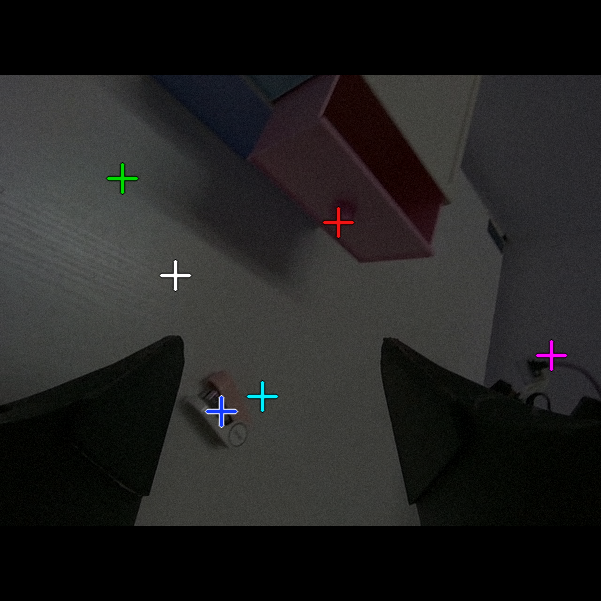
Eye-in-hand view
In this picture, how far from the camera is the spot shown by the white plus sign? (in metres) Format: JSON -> {"estimate_m": 0.317}
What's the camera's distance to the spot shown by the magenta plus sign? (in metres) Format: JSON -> {"estimate_m": 0.761}
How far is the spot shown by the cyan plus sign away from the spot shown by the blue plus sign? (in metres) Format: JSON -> {"estimate_m": 0.066}
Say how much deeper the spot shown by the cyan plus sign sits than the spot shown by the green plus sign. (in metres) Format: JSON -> {"estimate_m": 0.093}
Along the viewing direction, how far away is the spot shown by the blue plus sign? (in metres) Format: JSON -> {"estimate_m": 0.320}
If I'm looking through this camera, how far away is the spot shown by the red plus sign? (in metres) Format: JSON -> {"estimate_m": 0.289}
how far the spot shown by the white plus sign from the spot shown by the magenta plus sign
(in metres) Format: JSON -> {"estimate_m": 0.790}
